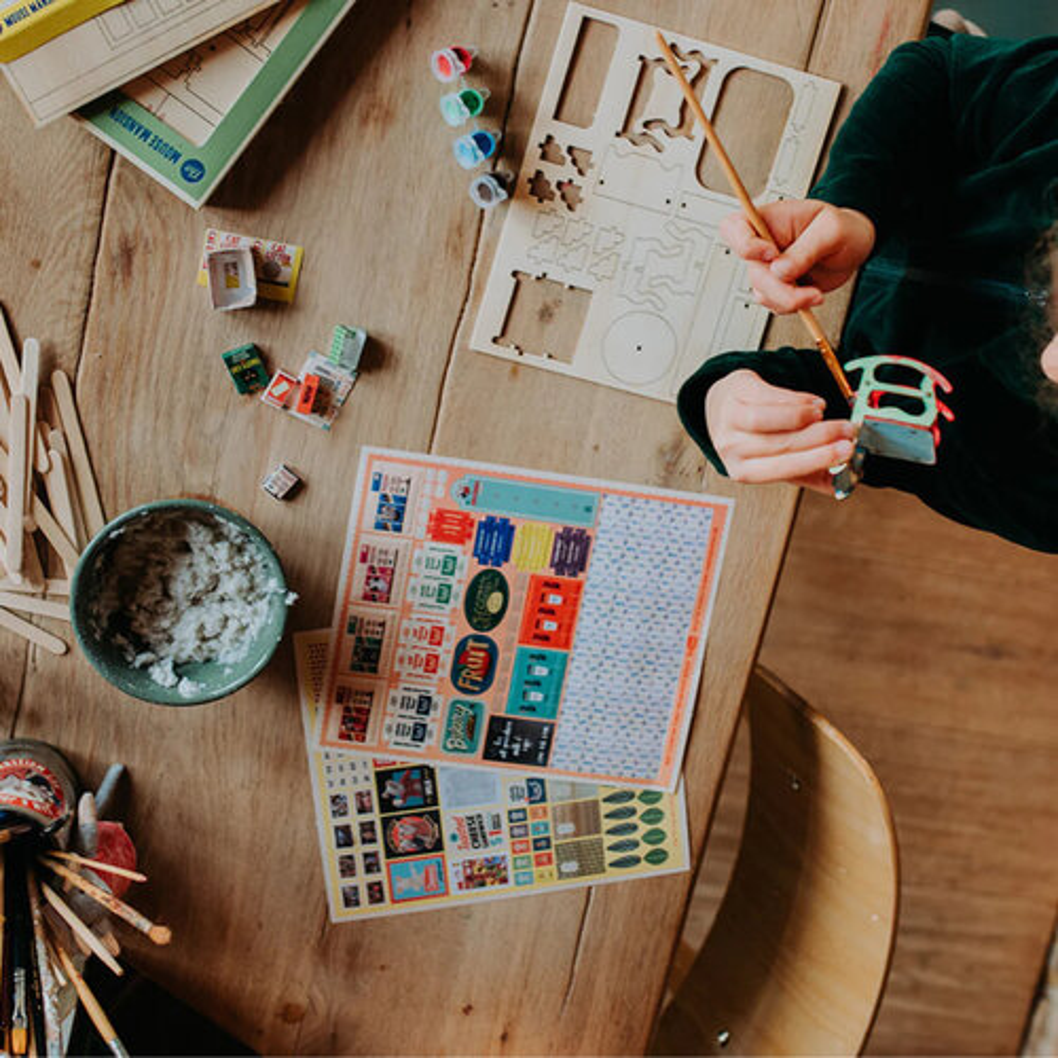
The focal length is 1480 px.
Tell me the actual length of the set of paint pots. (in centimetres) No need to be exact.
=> around 9 cm
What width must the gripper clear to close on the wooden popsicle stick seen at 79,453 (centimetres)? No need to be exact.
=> Maybe 1 cm.
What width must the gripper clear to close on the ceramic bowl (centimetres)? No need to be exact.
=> I'd put it at 12 cm.
